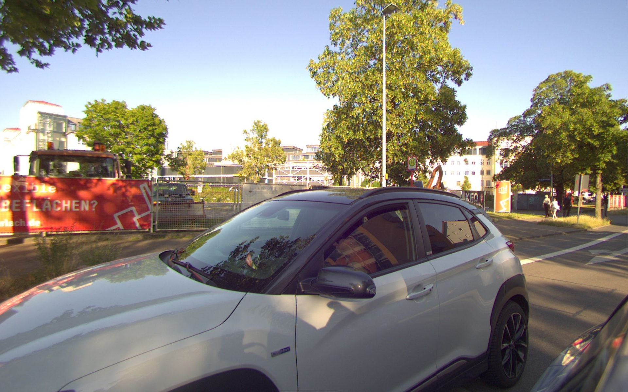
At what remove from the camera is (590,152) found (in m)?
21.6

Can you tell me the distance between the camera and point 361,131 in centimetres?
1912

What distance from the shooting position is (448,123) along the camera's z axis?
16.1 metres

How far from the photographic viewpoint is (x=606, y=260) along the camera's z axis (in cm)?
802

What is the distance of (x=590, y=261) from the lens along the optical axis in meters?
7.87

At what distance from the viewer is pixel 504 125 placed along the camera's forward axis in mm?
39721

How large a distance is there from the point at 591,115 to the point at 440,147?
9241mm

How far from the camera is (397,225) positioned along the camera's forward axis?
351 centimetres

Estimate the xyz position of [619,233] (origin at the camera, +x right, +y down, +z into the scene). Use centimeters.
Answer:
(1401, 179, 1468)

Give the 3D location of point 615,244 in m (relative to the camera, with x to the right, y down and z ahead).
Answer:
(10.41, 1.70, 11.05)

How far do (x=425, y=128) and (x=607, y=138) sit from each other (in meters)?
11.9

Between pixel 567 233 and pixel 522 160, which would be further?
pixel 522 160

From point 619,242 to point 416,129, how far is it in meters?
9.78

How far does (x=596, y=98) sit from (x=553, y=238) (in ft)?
43.6

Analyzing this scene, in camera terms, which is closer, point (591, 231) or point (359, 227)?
point (359, 227)

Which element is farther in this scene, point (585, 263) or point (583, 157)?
point (583, 157)

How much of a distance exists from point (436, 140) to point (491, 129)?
27.6 meters

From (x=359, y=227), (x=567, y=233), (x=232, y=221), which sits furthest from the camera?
(x=567, y=233)

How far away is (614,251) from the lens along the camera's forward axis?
31.1ft

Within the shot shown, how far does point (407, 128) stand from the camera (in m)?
16.0

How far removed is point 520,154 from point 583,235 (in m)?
28.7

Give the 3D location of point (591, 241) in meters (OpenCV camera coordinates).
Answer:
(10.24, 1.72, 11.82)

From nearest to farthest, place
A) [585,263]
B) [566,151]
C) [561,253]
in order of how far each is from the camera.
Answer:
[585,263] < [561,253] < [566,151]
